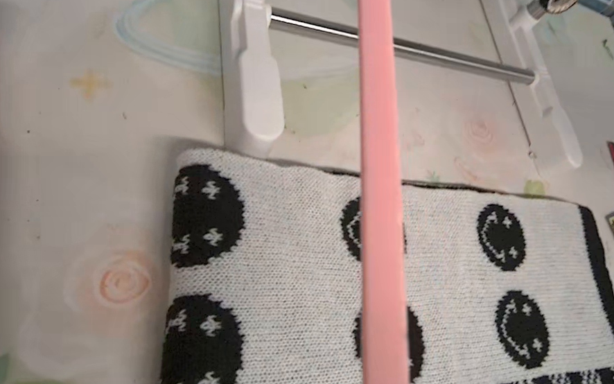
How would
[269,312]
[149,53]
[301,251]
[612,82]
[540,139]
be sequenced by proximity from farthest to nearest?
[612,82]
[540,139]
[149,53]
[301,251]
[269,312]

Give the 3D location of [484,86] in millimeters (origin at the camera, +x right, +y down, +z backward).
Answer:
(216, -119, -528)

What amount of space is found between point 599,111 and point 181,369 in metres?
0.642

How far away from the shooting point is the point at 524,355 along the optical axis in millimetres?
384

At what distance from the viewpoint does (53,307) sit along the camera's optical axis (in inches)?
11.56

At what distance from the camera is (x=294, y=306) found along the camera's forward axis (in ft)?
1.056

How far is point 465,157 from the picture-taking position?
0.471 meters

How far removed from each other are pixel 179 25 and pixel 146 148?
107 mm

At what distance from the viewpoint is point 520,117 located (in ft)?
1.756

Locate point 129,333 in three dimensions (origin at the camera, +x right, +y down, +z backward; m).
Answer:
(-0.100, 0.075, -0.304)

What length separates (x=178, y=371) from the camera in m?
0.280

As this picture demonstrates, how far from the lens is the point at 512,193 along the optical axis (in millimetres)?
485

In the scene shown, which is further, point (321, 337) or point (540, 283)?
point (540, 283)

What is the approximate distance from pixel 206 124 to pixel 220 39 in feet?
0.258

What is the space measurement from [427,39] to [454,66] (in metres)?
0.044

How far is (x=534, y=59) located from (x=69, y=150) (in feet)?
1.593

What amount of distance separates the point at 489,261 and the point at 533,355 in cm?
8.0

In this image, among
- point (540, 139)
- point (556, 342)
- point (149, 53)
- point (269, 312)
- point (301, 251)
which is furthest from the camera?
point (540, 139)

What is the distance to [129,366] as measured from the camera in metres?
0.298

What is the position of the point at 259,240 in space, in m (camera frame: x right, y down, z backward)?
(-0.028, 0.028, -0.321)

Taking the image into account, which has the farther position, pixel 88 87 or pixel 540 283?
pixel 540 283

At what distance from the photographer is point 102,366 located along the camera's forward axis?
293 millimetres

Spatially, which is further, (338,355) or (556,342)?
(556,342)
